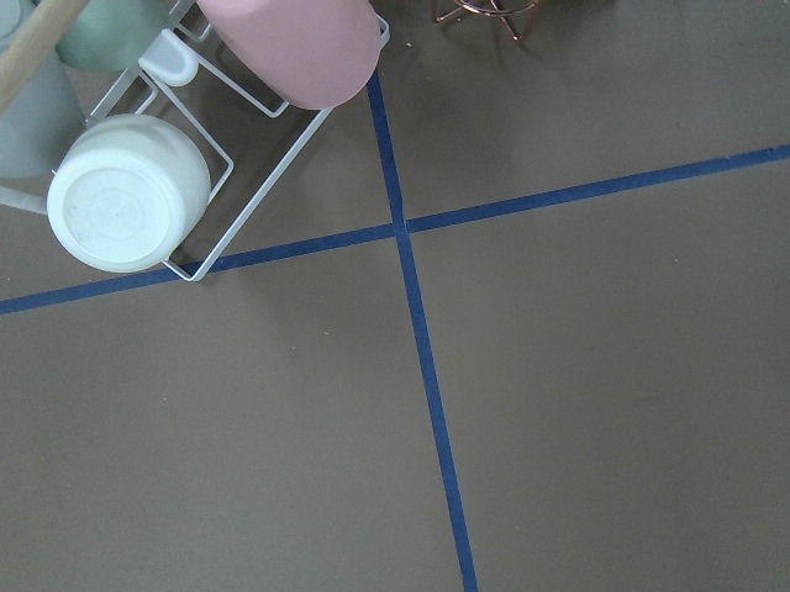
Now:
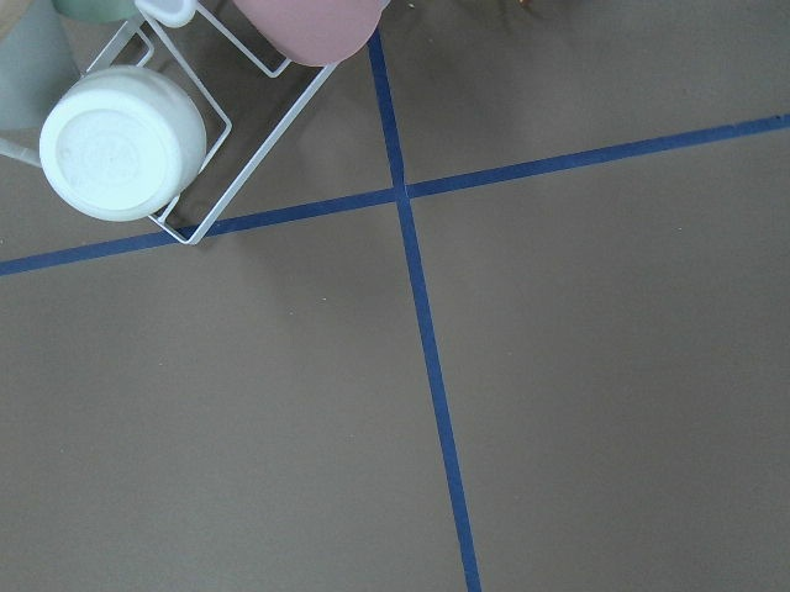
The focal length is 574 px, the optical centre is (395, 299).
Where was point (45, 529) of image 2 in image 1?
[52, 563]
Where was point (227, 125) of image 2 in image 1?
[229, 164]
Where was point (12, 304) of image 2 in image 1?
[20, 341]
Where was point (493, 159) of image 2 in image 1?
[490, 194]
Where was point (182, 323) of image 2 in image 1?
[186, 359]
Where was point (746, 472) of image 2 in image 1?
[746, 501]
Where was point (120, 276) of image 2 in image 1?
[125, 313]
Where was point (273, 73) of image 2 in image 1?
[273, 113]
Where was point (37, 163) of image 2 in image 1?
[42, 211]
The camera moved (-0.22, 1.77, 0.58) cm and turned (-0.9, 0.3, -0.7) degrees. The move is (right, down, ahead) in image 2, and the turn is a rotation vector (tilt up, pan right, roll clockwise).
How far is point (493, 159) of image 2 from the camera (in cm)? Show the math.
Match in image 1: (490, 194)
Lens distortion: small
With the camera's turn undone = (490, 194) rotated by (0.9, -0.3, 0.7) degrees = (489, 186)
Disparity in y = 186 − 159 = 27 px
Pixels from centre = 186 − 299 = -113 px
Depth = (focal length × move down − pixels from centre × move ahead) / disparity = (574 × 1.77 − (-113) × 0.58) / 27 = (1015.98 − (-65.54)) / 27 = 1081.52 / 27 = 40.1 cm
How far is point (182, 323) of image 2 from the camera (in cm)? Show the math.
Match in image 1: (186, 359)
Lens distortion: small
With the camera's turn undone = (186, 359) rotated by (0.9, -0.3, 0.7) degrees = (182, 347)
Disparity in y = 347 − 323 = 24 px
Pixels from centre = 347 − 299 = 48 px
Depth = (focal length × move down − pixels from centre × move ahead) / disparity = (574 × 1.77 − 48 × 0.58) / 24 = (1015.98 − 27.84) / 24 = 988.14 / 24 = 41.2 cm
